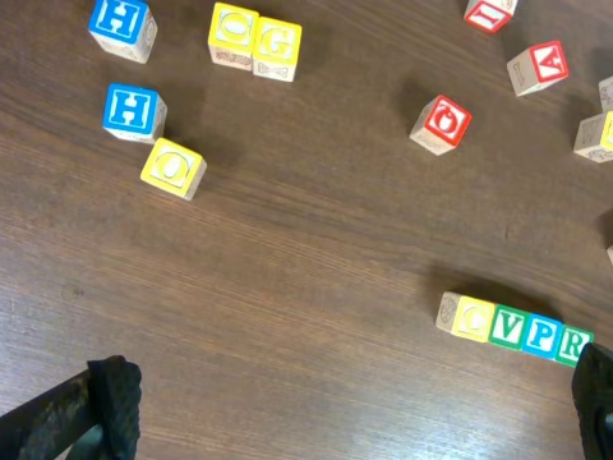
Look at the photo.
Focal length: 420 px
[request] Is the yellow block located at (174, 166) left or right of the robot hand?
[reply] left
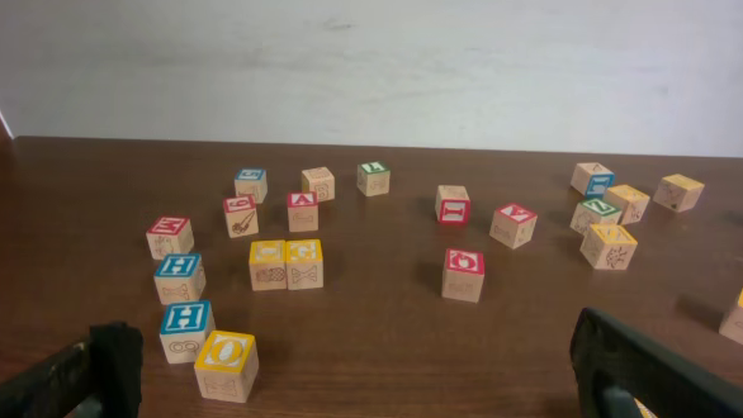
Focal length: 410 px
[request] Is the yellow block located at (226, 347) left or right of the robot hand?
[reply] left
